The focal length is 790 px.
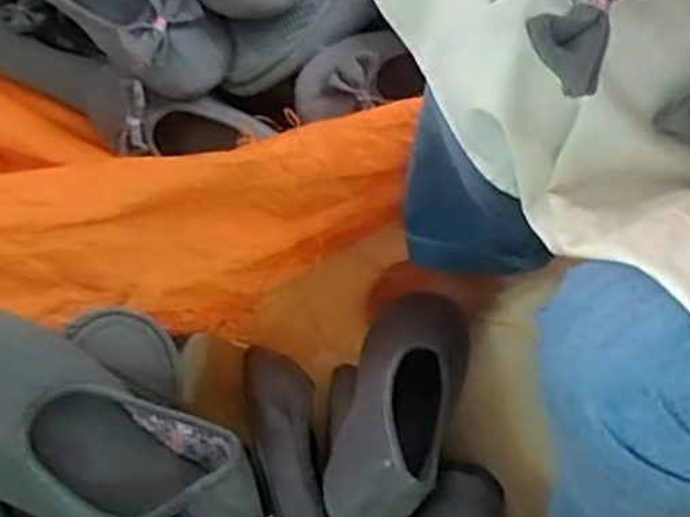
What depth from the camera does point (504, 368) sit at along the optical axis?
76.8 cm

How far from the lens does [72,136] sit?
2.525ft

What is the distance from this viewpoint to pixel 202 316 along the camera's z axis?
2.067 feet

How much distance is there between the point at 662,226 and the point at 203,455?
0.350m

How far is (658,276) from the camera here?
311mm

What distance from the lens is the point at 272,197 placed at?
2.056 feet

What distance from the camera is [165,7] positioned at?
0.714 m

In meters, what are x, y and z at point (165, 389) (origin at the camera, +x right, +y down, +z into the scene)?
(-0.124, 0.092, 0.576)

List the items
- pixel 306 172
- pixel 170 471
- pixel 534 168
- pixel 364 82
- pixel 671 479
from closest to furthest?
pixel 671 479
pixel 534 168
pixel 170 471
pixel 306 172
pixel 364 82

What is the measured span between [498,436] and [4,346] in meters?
0.459

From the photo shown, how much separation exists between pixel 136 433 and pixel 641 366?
1.167 ft

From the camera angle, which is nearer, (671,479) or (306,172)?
(671,479)

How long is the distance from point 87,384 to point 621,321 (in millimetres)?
349

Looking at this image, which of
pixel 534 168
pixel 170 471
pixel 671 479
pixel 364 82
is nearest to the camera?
pixel 671 479

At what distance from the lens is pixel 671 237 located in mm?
320

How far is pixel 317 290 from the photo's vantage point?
2.536ft

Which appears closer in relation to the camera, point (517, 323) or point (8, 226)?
point (8, 226)

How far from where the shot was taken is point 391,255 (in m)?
0.785

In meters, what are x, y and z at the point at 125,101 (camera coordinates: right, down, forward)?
(-0.197, -0.145, 0.744)

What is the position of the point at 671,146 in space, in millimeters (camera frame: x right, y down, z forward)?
(163, -56, 376)

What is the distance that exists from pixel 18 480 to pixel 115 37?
0.405 meters

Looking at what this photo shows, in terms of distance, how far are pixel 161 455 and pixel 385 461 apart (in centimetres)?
15.1

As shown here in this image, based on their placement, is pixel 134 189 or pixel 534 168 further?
pixel 134 189
